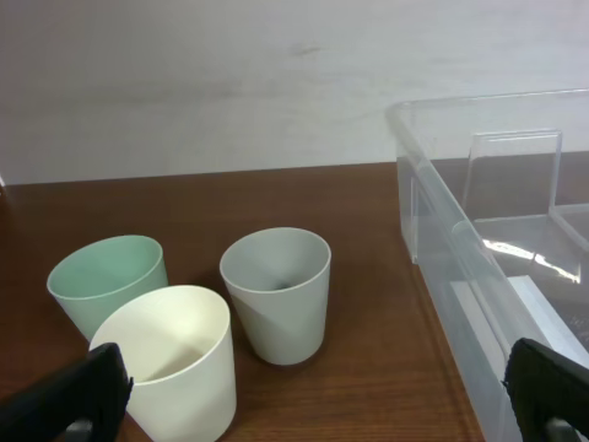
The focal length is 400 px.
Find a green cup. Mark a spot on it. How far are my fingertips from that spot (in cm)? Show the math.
Where the fingertips would meet: at (317, 363), depth ≈ 9.5 cm
Green cup: at (112, 271), depth ≈ 32.4 cm
Ahead = object depth − fingertip depth = 32.4 − 9.5 = 22.9 cm
Right of the fingertips ≈ -17.0 cm
Down from the fingertips ≈ 0.7 cm
Straight-line distance = √(ahead² + right² + down²) = √(22.9² + (-17.0)² + 0.7²) = 28.5 cm
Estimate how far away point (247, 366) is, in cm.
30.6
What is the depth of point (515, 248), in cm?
40.3
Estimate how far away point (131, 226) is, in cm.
50.6
